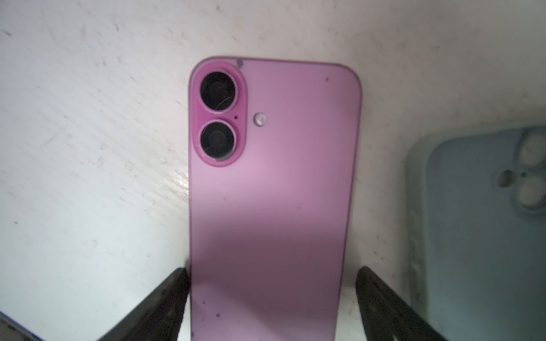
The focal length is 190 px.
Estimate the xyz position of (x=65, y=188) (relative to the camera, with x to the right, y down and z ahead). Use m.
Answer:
(-0.095, 0.009, 0.087)

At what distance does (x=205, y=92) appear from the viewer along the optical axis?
0.258 ft

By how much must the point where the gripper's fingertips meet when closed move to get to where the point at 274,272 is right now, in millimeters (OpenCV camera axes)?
(2, -2, 1)

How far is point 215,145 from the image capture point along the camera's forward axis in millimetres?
82

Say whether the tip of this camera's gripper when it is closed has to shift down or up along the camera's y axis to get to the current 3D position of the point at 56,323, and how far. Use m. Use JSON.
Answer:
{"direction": "down", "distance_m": 0.026}

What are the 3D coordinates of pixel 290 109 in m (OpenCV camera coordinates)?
(0.008, -0.024, 0.083)

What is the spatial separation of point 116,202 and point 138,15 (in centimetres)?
7.6

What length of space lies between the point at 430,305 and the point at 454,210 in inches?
1.87

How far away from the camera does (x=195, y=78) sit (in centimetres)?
8.0

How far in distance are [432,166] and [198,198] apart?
10.8cm

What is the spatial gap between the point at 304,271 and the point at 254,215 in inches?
1.43

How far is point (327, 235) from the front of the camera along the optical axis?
0.303 ft

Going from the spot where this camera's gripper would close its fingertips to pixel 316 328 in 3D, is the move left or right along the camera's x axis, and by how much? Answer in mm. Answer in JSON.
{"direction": "right", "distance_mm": 24}

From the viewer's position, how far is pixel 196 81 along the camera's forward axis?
0.079 meters

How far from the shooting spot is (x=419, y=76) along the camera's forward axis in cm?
8.1

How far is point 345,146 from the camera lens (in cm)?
8.6

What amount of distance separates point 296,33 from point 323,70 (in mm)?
18

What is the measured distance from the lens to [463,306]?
97mm

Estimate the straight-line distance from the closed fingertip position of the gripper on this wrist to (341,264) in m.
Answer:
0.036

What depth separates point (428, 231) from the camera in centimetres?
9.0

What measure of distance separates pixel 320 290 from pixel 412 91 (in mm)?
97

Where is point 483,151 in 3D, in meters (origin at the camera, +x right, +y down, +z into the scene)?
(0.095, -0.007, 0.086)
